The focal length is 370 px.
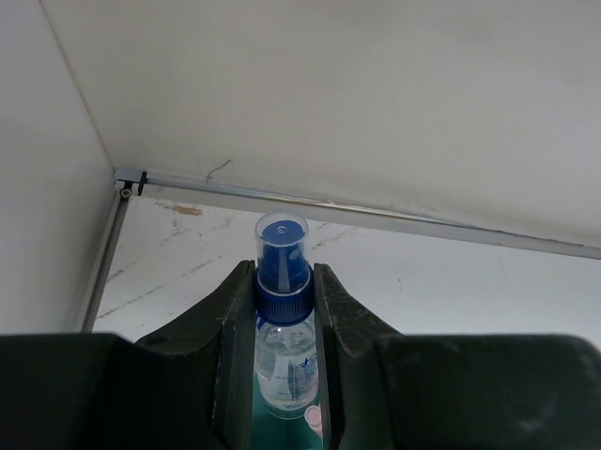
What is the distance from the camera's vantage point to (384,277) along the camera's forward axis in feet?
1.329

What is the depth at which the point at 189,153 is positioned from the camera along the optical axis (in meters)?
0.387

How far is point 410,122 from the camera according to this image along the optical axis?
0.335 meters

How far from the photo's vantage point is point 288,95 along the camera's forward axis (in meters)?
0.314

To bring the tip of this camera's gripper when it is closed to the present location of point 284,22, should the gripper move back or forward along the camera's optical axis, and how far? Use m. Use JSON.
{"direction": "forward", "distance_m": 0.107}

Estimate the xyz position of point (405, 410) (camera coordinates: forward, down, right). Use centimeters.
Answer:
(3.2, 1.6, 0.9)

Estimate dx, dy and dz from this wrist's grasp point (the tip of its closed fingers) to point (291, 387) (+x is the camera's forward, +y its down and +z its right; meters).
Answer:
(0.011, 0.053, 0.001)

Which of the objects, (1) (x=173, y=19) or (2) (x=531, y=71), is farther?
(2) (x=531, y=71)

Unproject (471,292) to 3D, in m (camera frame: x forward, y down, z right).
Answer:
(0.424, 0.073, 0.196)

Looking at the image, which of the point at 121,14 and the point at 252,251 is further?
the point at 252,251

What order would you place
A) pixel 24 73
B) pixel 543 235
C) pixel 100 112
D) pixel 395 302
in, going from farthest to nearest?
pixel 543 235, pixel 395 302, pixel 100 112, pixel 24 73

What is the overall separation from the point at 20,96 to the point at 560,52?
37.6 cm

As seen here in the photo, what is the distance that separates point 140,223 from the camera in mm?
366

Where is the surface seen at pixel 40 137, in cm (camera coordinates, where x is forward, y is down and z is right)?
(26.3, -6.7, -19.0)

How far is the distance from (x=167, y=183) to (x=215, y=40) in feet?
0.623

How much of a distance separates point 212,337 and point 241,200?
352mm

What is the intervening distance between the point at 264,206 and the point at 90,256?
184mm

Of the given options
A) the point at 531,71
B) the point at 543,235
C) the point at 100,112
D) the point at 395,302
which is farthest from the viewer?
the point at 543,235

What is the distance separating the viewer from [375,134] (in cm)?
35.2

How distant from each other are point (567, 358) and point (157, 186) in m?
0.426

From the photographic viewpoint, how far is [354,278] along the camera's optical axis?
0.395m

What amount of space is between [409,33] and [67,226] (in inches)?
12.61

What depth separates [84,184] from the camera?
0.344m

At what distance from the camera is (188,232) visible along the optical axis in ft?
1.226

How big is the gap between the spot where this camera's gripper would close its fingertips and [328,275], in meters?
0.029

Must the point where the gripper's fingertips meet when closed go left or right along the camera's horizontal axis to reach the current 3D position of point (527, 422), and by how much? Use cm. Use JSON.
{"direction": "right", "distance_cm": 2.4}
